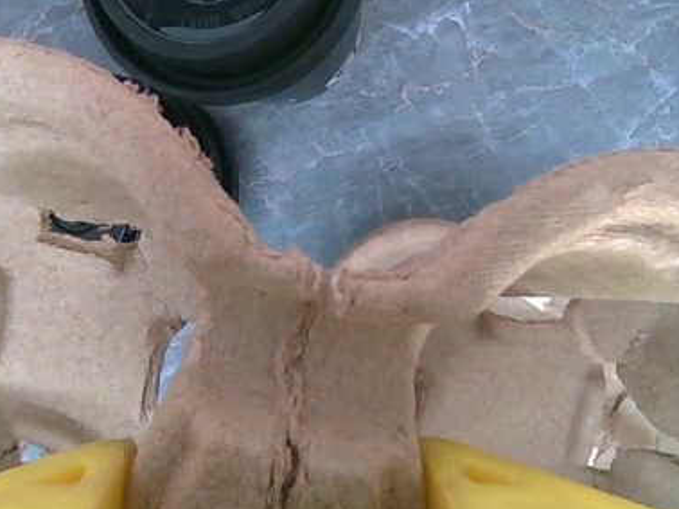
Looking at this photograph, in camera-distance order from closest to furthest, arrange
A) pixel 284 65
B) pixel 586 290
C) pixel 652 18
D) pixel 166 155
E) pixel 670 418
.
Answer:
pixel 166 155, pixel 586 290, pixel 670 418, pixel 284 65, pixel 652 18

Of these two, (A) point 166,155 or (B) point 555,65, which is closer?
(A) point 166,155

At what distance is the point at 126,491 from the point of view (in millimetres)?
82

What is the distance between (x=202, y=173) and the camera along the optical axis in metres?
0.076

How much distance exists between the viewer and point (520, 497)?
77 mm

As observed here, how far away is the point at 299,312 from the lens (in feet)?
0.262

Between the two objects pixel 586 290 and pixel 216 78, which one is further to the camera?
pixel 216 78

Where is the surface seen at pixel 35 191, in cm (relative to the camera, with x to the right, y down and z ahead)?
(-4.0, -0.8, 8.8)

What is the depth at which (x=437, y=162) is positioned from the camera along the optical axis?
304mm

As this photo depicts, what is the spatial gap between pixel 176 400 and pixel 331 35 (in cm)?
14.3

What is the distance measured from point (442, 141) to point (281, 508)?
24.3 centimetres

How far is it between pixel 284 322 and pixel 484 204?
0.235 meters

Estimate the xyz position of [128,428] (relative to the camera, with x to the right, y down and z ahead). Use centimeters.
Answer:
(-3.7, 3.1, 12.2)

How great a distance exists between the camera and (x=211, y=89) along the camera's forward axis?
0.664ft

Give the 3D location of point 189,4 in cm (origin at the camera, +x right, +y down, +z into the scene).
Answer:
(-4.2, -7.0, 19.0)

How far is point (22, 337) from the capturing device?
12.0 cm

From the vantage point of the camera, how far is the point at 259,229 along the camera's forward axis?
1.038 ft

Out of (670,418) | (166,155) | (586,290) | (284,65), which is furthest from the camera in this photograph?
(284,65)

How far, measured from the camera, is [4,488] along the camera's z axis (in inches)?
2.90

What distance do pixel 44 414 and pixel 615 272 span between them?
9.7 cm

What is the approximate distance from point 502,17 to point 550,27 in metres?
0.020

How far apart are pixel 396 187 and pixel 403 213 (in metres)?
0.011

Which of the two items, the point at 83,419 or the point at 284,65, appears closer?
the point at 83,419
